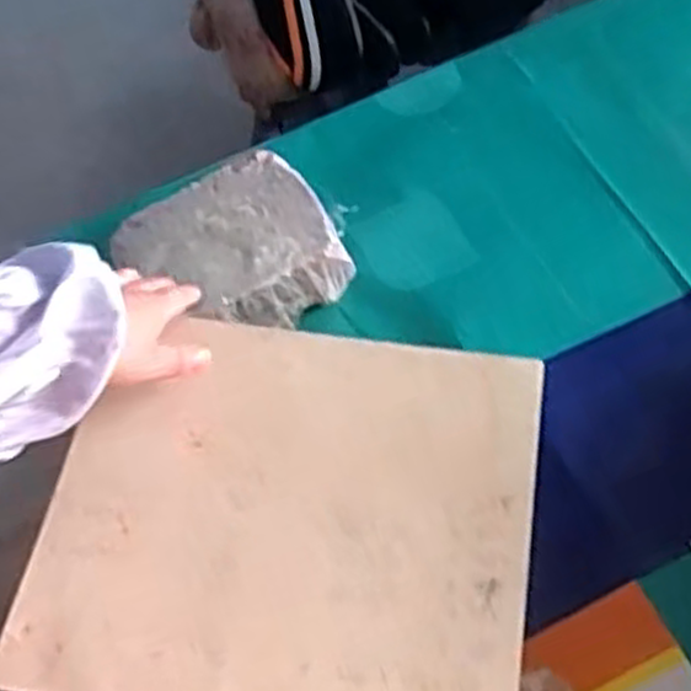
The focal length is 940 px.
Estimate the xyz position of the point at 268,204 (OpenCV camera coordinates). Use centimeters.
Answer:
(-5.7, -10.5, 69.4)

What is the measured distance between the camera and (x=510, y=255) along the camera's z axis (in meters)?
0.738

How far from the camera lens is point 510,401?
58.0cm

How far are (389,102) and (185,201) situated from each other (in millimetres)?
208

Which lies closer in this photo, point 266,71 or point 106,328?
point 106,328

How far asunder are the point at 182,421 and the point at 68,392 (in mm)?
112

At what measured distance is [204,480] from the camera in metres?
0.578

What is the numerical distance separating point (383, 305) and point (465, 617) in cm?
26.2

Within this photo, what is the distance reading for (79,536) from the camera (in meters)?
0.566

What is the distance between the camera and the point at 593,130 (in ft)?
2.513

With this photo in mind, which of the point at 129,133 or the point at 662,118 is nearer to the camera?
the point at 662,118

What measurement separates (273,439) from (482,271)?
9.40 inches

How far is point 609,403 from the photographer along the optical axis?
65.2 centimetres

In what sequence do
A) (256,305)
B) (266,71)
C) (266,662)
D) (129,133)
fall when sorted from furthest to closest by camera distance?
(129,133) > (266,71) > (256,305) > (266,662)

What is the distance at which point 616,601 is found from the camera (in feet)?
1.967

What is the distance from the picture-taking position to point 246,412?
0.598 metres

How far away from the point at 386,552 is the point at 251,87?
720 millimetres

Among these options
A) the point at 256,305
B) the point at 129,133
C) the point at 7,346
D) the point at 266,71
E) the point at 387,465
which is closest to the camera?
the point at 7,346

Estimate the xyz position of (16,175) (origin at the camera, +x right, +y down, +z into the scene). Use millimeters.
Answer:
(-716, -372, 2027)

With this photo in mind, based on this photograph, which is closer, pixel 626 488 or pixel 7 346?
pixel 7 346

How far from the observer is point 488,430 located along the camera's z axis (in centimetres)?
57.4

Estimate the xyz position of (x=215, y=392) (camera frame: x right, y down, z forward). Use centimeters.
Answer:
(-8.3, 2.9, 60.4)

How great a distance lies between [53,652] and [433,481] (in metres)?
0.232
